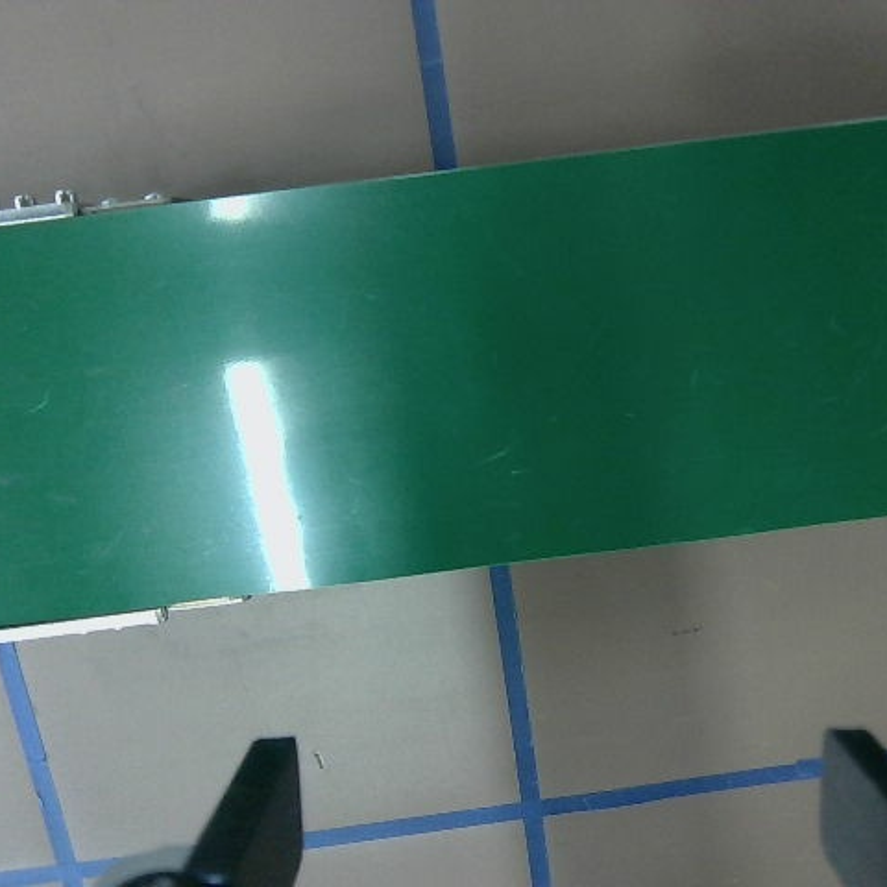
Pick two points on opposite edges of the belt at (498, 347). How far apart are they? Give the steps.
Physical size ≈ 14.9 cm
Edges: (476, 170), (525, 560)
Apparent size = √((525 - 476)² + (560 - 170)²) = 393 px
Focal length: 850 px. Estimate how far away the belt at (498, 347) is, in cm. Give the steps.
Distance = focal length · physical size / apparent size = 850 · 14.9 / 393 = 32.2 cm
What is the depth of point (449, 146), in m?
0.368
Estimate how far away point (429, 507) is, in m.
0.332
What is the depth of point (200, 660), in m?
0.415
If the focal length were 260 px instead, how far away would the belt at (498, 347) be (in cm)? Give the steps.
Distance = focal length · physical size / apparent size = 260 · 14.9 / 393 = 9.9 cm
